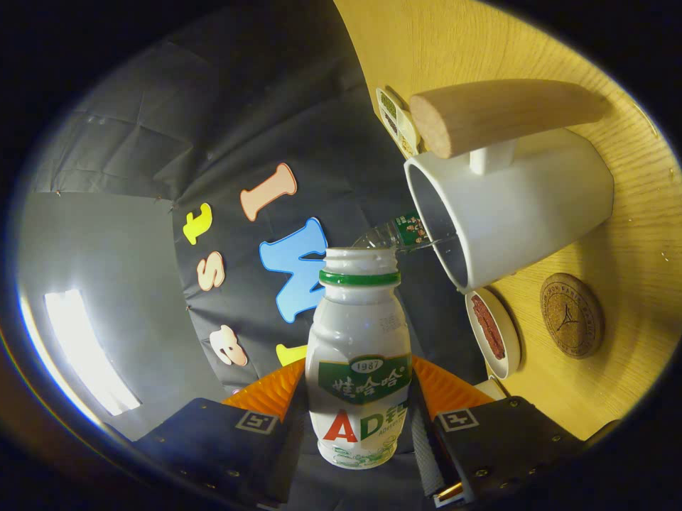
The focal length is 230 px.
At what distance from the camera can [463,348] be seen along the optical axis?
0.617 meters

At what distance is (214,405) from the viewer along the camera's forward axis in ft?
0.211

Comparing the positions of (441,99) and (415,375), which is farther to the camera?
(415,375)

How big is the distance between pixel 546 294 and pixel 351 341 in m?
0.154

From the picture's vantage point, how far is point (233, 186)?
103.9cm

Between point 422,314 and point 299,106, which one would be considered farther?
point 299,106

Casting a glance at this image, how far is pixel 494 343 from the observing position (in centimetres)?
25.6

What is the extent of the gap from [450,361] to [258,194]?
42.18 inches

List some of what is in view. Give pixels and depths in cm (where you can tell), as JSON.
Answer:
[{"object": "round cork coaster", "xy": [572, 314]}, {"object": "green label", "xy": [410, 230], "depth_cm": 29.0}, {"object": "white cup", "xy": [518, 206], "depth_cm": 5.4}, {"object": "wooden handle", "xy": [504, 113]}, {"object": "table", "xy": [639, 213]}, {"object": "small white dish", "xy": [494, 332]}]

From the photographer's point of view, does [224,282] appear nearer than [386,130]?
No

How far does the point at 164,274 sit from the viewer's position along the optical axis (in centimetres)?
125.6

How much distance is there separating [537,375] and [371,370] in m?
0.229

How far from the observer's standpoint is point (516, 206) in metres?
0.055

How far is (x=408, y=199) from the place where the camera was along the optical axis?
0.752m

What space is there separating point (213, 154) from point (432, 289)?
48.58 inches

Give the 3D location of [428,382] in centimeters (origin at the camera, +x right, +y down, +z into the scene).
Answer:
(4.2, 7.3, 9.5)

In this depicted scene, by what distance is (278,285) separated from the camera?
894mm

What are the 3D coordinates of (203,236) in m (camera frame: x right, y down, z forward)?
(-0.742, -0.122, 1.097)
